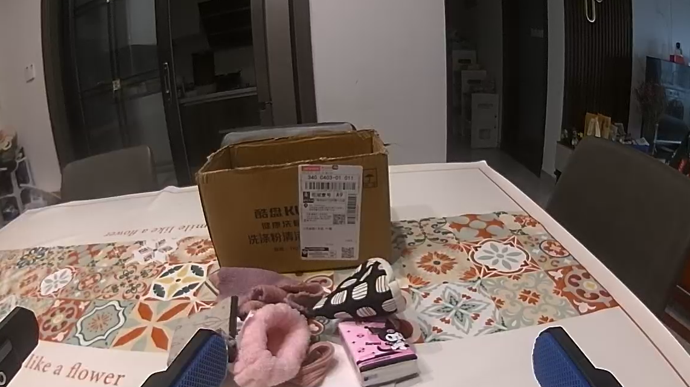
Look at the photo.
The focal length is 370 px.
Query: Distance from the cardboard box located at <248, 183> to the white shipping label located at <329, 188> (cm)?
Result: My estimate is 9.5 centimeters.
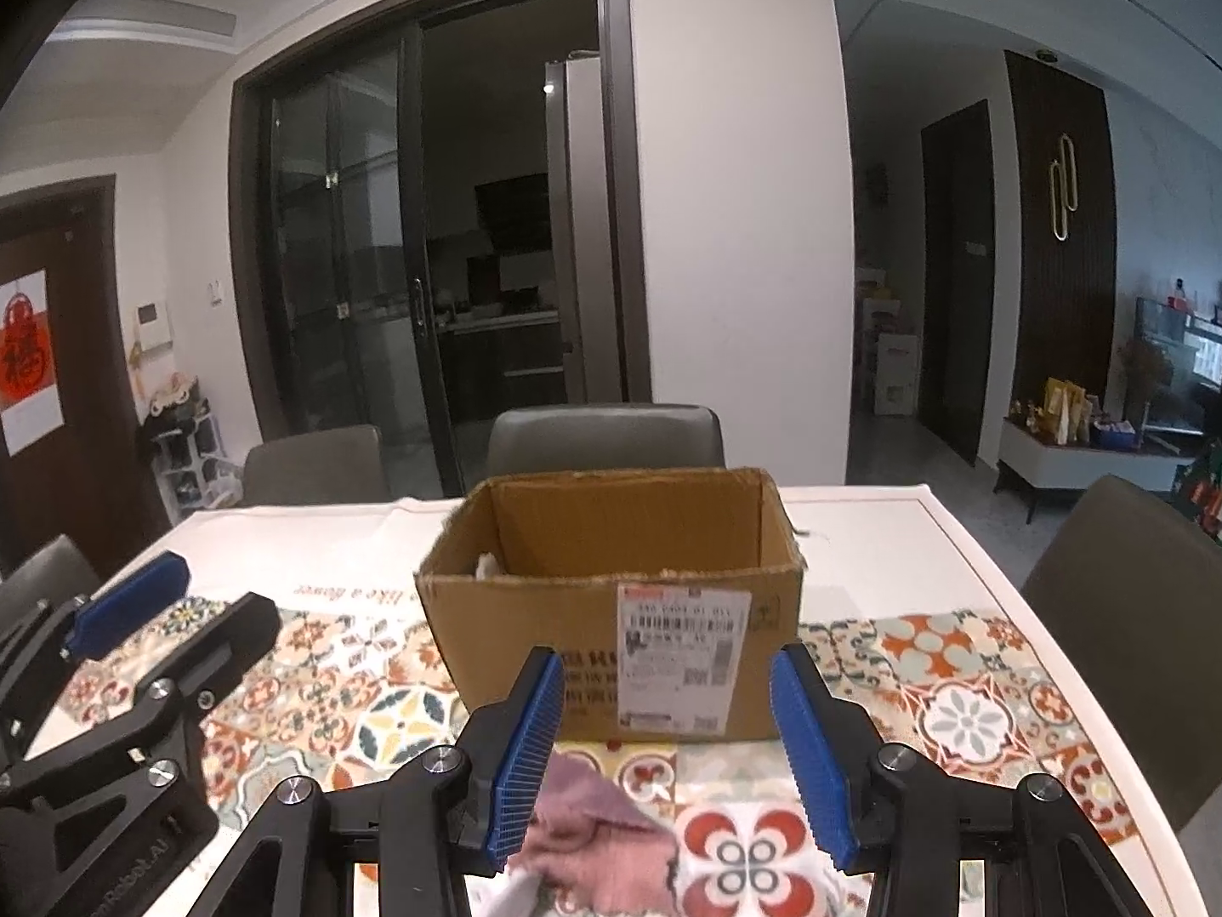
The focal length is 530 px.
Query: Distance from the smooth white paper label located at <679, 638> to the box located at <693, 553> (cm)?
Result: My estimate is 14.2 centimeters.
